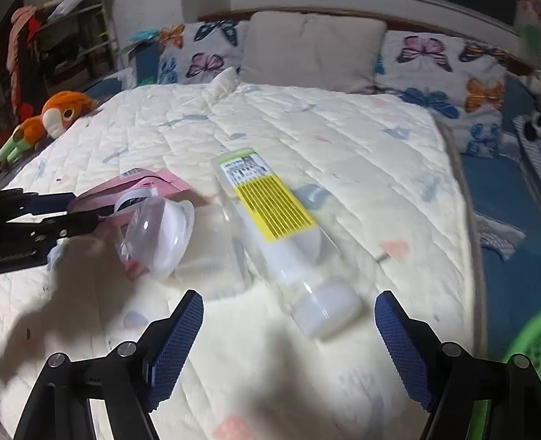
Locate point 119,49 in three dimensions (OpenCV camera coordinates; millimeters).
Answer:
(-1142, -1252, 1470)

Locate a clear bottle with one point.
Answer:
(274, 212)

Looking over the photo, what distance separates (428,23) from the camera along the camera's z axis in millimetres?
1139

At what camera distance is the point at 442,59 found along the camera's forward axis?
717 mm

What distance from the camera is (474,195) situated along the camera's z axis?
0.680 metres

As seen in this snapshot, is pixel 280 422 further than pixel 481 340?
No

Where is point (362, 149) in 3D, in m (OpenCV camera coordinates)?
(0.114, -0.089, 0.316)

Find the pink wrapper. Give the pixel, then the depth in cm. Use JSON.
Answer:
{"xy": [147, 182], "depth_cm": 21.4}

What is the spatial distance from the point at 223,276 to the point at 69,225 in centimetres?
13.3

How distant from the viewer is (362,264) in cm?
20.3

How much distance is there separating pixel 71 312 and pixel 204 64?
1192 mm

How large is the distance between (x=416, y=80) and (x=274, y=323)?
1009 millimetres

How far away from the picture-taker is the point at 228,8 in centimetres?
154.2

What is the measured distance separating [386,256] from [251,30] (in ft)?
3.844

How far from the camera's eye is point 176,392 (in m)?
0.145

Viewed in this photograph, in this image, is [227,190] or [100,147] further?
[100,147]

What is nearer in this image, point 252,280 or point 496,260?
point 252,280

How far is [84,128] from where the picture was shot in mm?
479

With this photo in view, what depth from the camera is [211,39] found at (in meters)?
1.005
